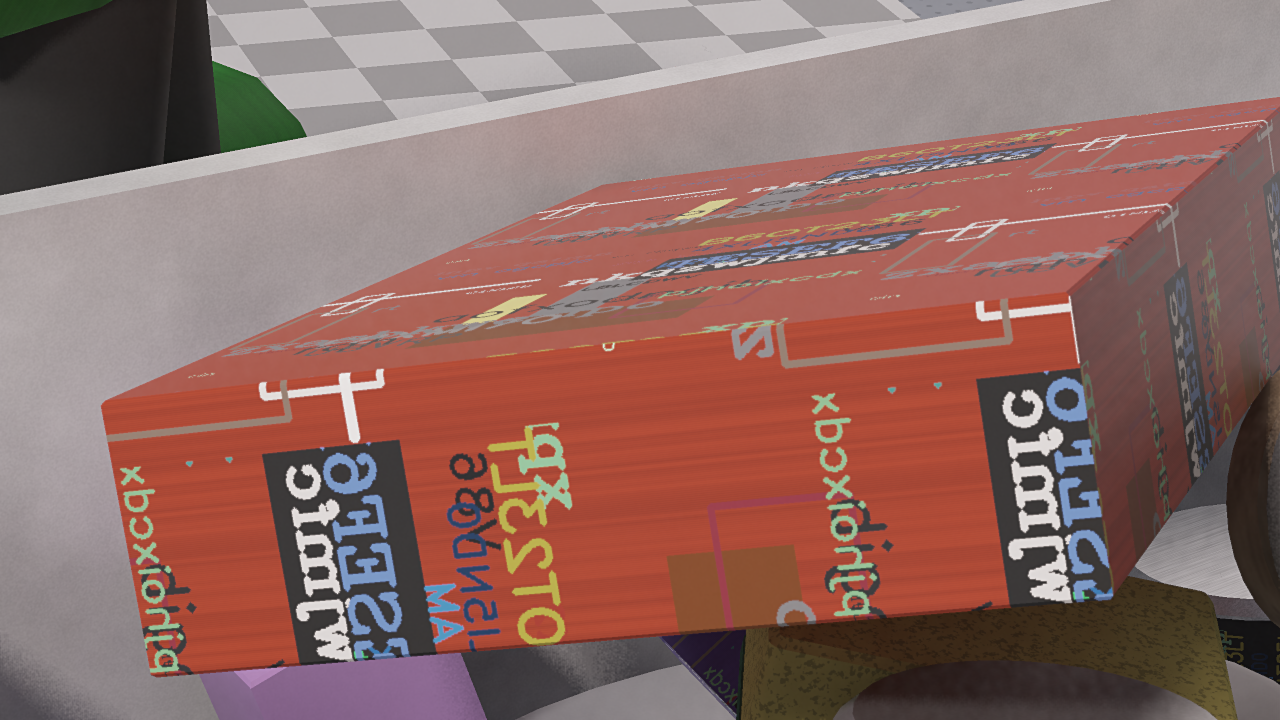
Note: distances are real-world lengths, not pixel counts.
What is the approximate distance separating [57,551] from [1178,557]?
33.0cm

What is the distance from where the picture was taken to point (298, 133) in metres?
1.109

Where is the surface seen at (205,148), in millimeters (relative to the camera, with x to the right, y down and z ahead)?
(-132, -64, 1035)

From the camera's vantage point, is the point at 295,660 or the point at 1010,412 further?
the point at 295,660

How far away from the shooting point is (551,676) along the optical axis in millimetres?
1021

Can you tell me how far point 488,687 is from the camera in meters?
1.010

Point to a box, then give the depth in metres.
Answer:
(725, 404), 0.632 metres

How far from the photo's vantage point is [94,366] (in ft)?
2.937

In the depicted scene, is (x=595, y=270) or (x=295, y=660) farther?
(x=595, y=270)

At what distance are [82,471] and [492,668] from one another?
0.159 m

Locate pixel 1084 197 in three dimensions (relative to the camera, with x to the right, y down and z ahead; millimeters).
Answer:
(97, -36, 745)

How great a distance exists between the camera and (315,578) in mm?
666

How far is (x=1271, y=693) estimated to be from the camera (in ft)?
2.868

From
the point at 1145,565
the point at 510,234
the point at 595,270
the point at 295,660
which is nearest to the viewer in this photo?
the point at 295,660

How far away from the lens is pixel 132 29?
0.929 meters

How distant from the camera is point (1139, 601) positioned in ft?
2.583

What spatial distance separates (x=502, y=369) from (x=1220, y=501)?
56.1 centimetres

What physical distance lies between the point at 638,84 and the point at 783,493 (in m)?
0.350
